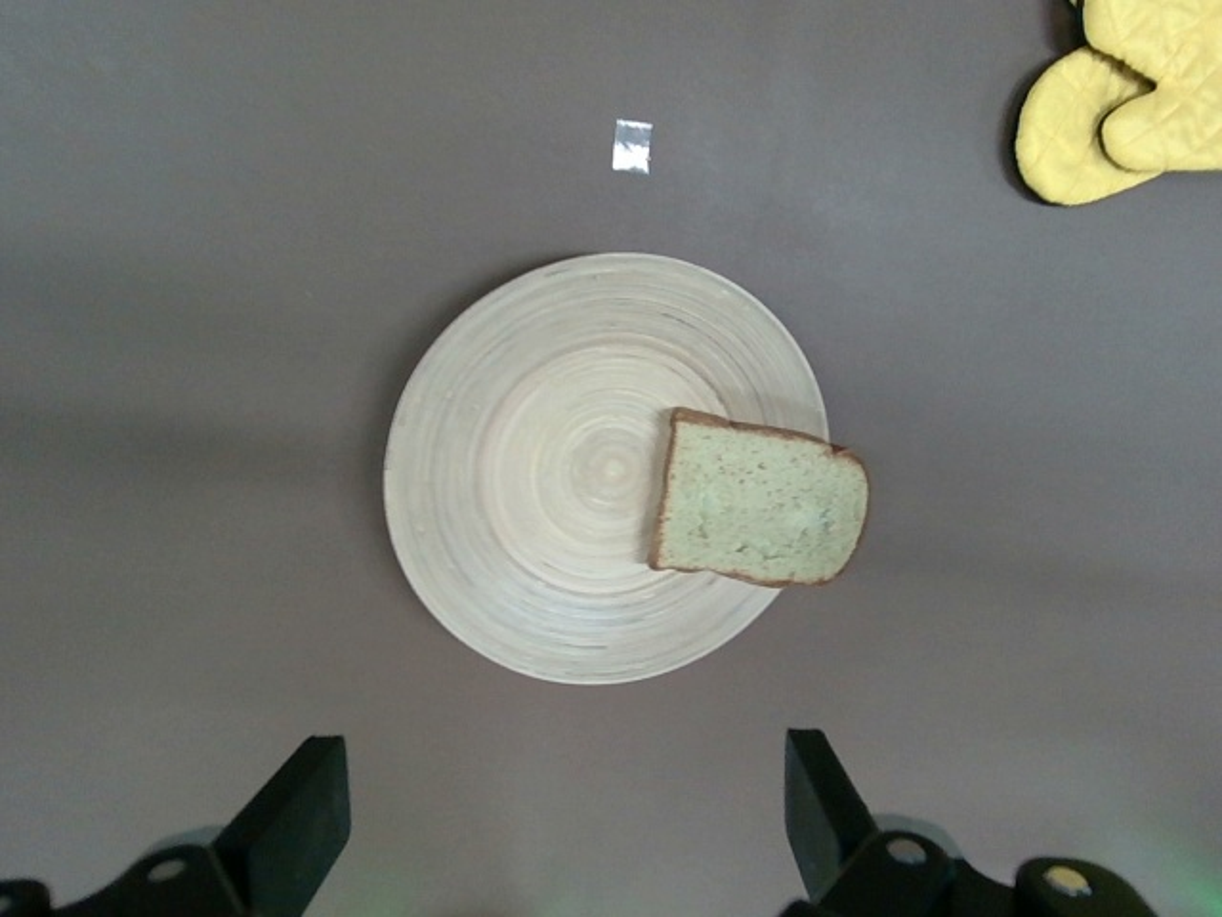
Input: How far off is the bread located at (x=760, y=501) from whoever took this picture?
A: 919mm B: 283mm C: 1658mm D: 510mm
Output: D
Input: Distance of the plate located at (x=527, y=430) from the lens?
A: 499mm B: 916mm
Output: A
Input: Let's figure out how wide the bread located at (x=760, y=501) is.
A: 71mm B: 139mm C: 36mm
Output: B
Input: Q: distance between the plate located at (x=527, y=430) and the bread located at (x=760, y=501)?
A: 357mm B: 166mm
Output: B
